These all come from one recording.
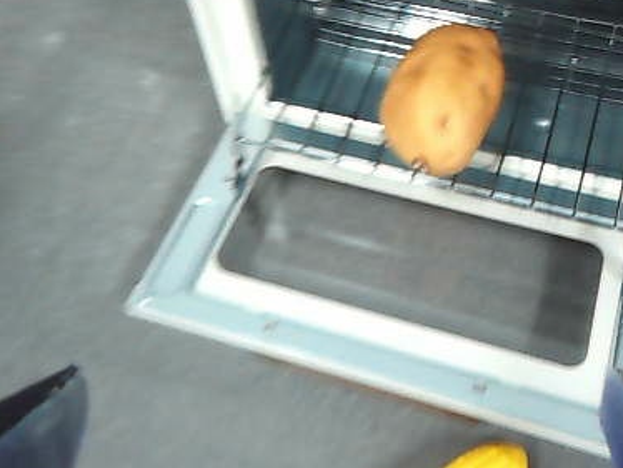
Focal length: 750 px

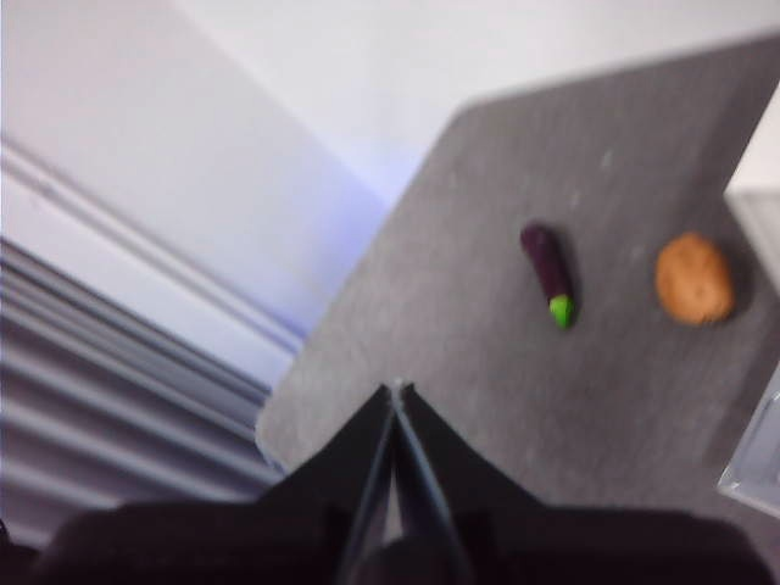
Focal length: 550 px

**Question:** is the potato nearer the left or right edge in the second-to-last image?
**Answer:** Right.

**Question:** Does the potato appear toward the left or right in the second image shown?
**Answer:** Right.

